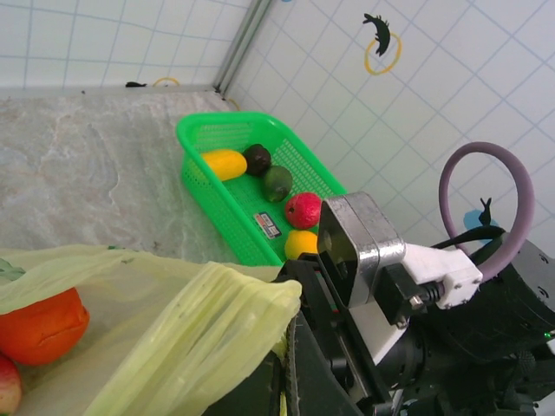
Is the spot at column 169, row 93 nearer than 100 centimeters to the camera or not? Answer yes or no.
yes
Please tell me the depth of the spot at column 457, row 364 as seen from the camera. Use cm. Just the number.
21.2
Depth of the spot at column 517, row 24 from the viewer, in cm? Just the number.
54.2
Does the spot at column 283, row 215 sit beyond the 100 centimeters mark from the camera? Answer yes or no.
no
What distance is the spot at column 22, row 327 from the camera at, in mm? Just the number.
282
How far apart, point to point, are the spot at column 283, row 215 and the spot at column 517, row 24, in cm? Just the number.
49.8
